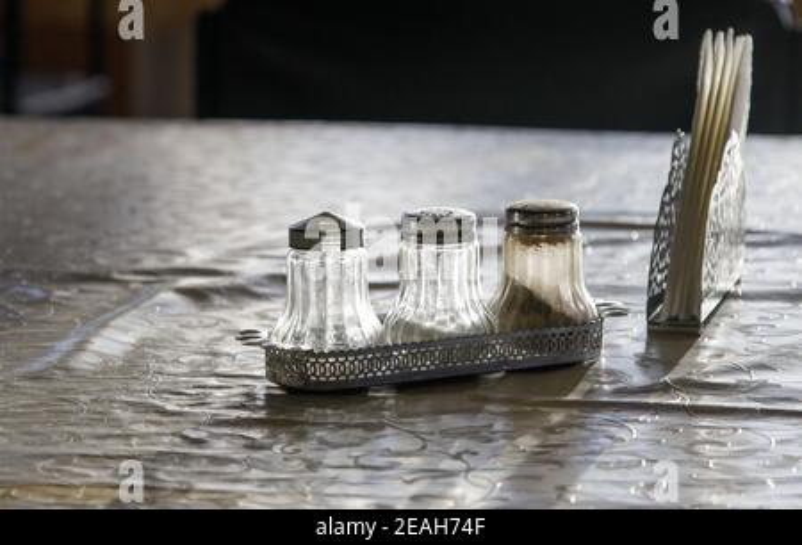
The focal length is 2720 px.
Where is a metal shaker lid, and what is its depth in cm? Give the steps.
Pixel: (439, 225)
Endpoints: (401, 225), (474, 225)
Size in pixels = 474 - 401 = 73 px
Real size ≈ 3.3 cm
Depth = focal length · real size / size in pixels = 2720 · 3.3 / 73 = 123.0 cm
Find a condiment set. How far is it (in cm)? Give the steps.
Pixel: (432, 301)
Endpoints: (239, 337), (613, 305)
Size in pixels = √((613 - 239)² + (337 - 305)²) = 375 px
Real size ≈ 16.8 cm
Depth = focal length · real size / size in pixels = 2720 · 16.8 / 375 = 121.9 cm
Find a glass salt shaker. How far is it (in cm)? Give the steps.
Pixel: (327, 287)
Endpoints: (327, 212), (327, 349)
Size in pixels = 349 - 212 = 137 px
Real size ≈ 6.1 cm
Depth = focal length · real size / size in pixels = 2720 · 6.1 / 137 = 121.1 cm
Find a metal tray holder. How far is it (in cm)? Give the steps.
Pixel: (430, 357)
Endpoints: (266, 371), (601, 342)
Size in pixels = √((601 - 266)² + (371 - 342)²) = 336 px
Real size ≈ 14.9 cm
Depth = focal length · real size / size in pixels = 2720 · 14.9 / 336 = 120.6 cm
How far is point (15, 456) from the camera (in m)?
1.110
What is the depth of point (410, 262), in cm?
122.1
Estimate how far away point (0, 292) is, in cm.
146.1
